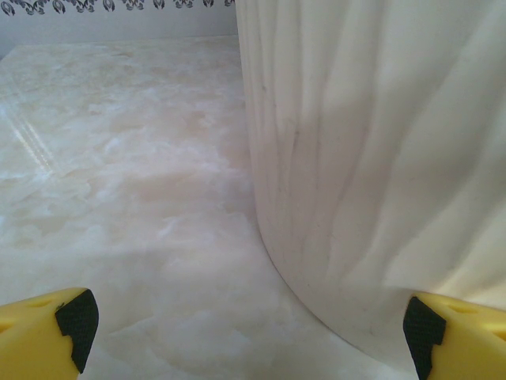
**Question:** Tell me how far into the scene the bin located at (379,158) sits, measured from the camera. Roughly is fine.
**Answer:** 3in

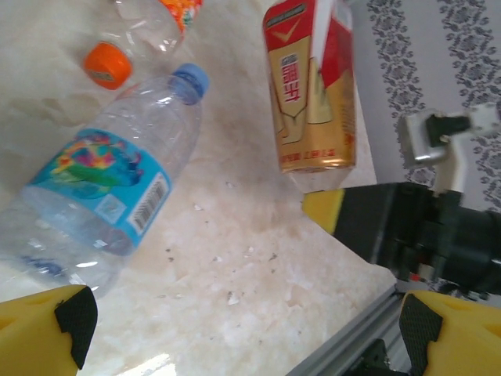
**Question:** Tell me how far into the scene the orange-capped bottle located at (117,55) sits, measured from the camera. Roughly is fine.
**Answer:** 9in

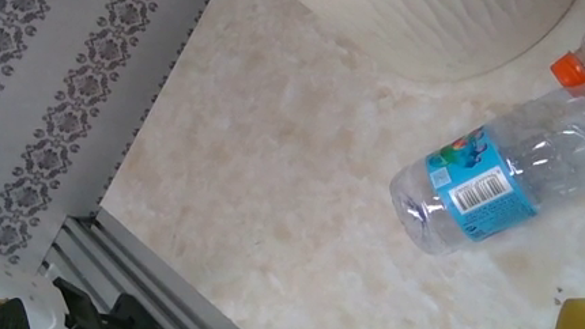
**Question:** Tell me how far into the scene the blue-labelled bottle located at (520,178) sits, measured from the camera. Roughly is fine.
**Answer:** 13in

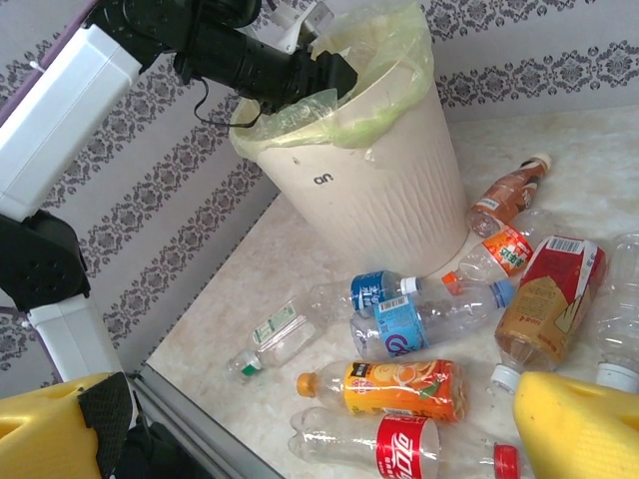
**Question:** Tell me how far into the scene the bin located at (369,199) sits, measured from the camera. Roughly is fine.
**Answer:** 18in

